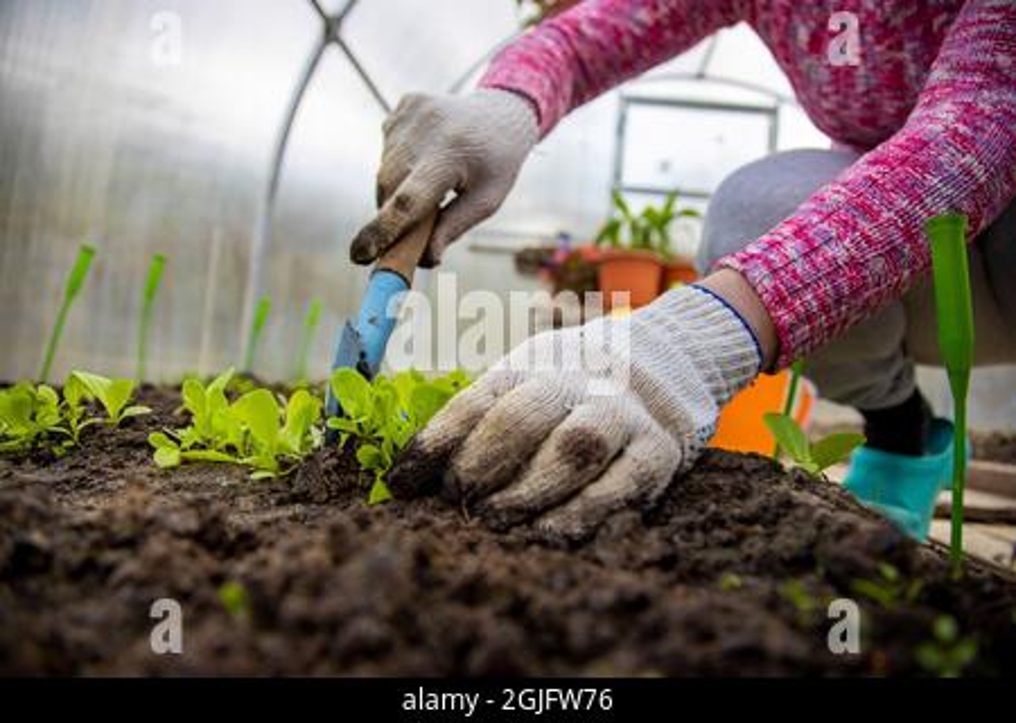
further back: the blue plastic trowel or the glove with soil stains near column 588, row 419: blue plastic trowel
farther-by the teal rubber boot near column 904, row 480 vs the lettuce seedling near column 242, row 430 (cm): 31
depth at pixel column 30, row 208 (cm): 80
pixel column 30, row 208 distance from the teal rubber boot near column 904, row 480 (cm): 83
measured depth of pixel column 642, row 373 (cm): 44
